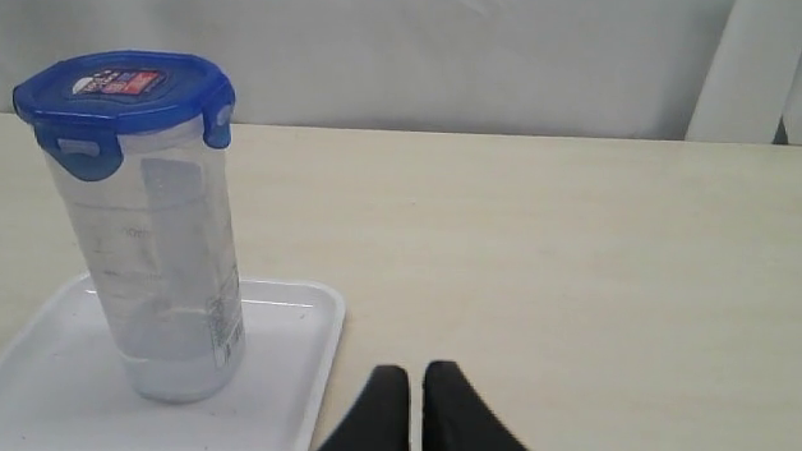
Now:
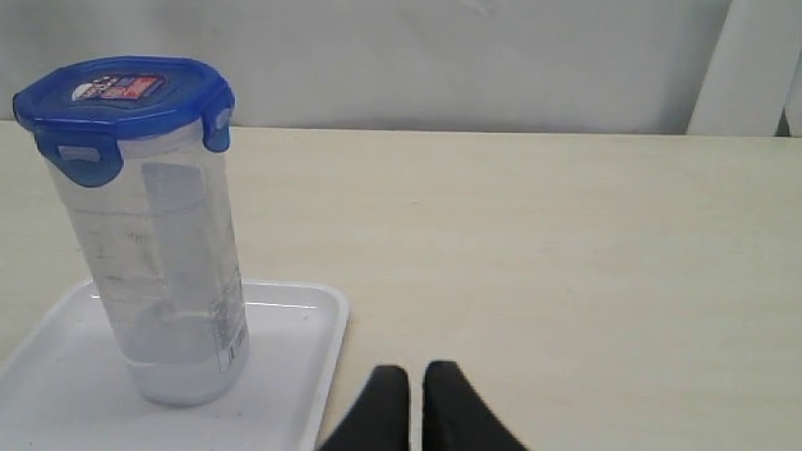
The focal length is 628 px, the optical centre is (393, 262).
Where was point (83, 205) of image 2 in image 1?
[82, 198]
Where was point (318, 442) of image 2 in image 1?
[315, 441]
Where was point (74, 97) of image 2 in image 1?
[75, 91]
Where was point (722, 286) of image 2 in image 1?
[718, 292]
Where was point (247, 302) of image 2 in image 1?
[243, 299]
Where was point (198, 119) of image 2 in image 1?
[199, 115]
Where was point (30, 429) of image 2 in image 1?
[23, 424]
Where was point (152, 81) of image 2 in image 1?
[153, 76]
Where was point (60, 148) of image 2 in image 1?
[60, 142]
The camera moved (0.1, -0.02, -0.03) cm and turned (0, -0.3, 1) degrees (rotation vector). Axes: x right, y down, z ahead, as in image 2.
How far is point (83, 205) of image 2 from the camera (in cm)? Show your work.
In image 1: (82, 198)
Lens distortion: small
Corrected for the turn = (82, 198) rotated by (0, 0.3, -1) degrees = (85, 204)
Shift in x = 85 - 83 = 2 px, too small to triangulate
Depth by eye ~ 27.2 cm
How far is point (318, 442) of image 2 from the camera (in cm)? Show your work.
In image 1: (315, 441)
Lens distortion: small
Corrected for the turn = (315, 441) rotated by (0, 0.3, -1) degrees = (321, 442)
Shift in x = 321 - 318 = 3 px, too small to triangulate
Depth by eye ~ 34.4 cm
